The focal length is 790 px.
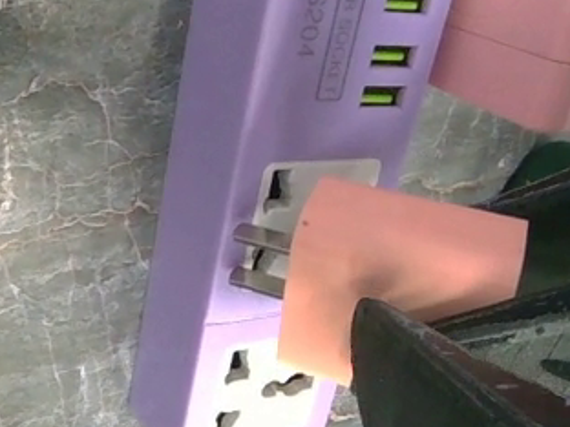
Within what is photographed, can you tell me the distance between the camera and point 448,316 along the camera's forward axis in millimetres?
156

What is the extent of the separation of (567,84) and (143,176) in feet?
0.32

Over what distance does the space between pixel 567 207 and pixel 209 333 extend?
8.2 centimetres

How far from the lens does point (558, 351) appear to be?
0.480 ft

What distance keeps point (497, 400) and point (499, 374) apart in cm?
1.1

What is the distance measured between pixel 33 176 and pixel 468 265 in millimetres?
97

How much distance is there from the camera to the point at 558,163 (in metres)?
0.27

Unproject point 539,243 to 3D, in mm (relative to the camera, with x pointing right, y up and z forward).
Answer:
(49, -6, 170)

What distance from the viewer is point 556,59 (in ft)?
0.57

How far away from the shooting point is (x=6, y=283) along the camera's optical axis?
18.8 cm

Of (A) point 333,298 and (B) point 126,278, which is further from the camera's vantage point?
(B) point 126,278

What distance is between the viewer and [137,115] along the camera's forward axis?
0.19 metres

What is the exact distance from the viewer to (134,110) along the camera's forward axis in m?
0.19

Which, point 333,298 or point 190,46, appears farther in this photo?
point 190,46

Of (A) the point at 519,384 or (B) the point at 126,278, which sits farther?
(B) the point at 126,278

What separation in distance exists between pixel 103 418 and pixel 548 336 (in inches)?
5.26

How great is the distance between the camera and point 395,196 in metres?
0.17

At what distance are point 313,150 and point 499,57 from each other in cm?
4.5

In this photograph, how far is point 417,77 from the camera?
192 mm

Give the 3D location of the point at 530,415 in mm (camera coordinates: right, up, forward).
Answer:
(27, -23, 96)

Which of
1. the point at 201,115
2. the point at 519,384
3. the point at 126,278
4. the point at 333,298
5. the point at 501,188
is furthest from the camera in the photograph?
the point at 501,188

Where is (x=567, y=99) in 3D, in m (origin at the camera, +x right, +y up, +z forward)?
(0.057, 0.024, 0.178)

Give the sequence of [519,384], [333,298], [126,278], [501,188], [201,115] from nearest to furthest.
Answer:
[519,384] < [333,298] < [201,115] < [126,278] < [501,188]
